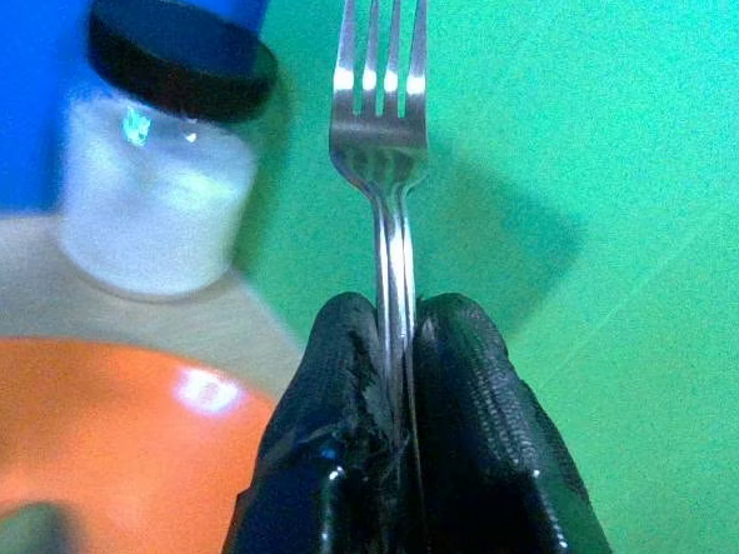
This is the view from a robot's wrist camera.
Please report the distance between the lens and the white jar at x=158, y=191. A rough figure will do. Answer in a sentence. The white jar at x=158, y=191 is at a depth of 26 centimetres.
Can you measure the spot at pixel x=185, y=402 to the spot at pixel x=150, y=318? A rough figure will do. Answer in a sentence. Going straight from the spot at pixel x=185, y=402 to the spot at pixel x=150, y=318 covers 10 centimetres.
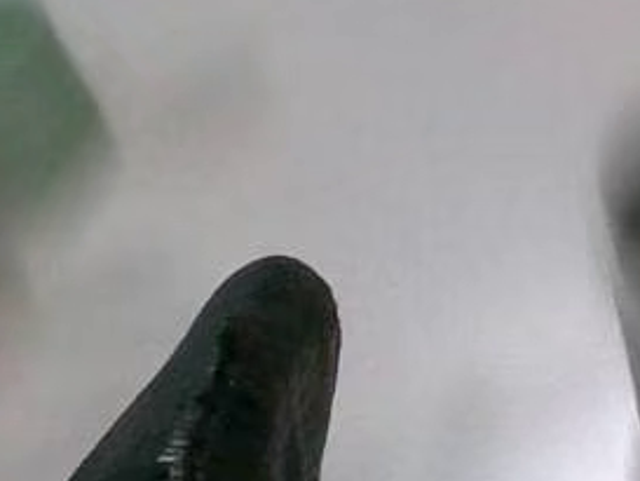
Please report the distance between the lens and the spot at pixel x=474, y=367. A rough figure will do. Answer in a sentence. The spot at pixel x=474, y=367 is at a depth of 29 centimetres.
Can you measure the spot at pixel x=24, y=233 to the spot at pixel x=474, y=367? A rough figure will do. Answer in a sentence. Going straight from the spot at pixel x=24, y=233 to the spot at pixel x=474, y=367 covers 23 centimetres.
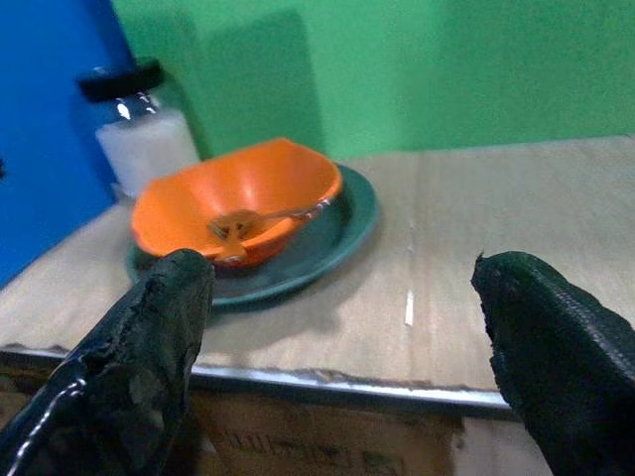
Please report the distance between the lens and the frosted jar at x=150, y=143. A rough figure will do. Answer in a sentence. The frosted jar at x=150, y=143 is at a depth of 47 centimetres.
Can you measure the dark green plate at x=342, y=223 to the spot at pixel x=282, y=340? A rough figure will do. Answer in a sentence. Going straight from the dark green plate at x=342, y=223 to the spot at pixel x=282, y=340 covers 14 centimetres.
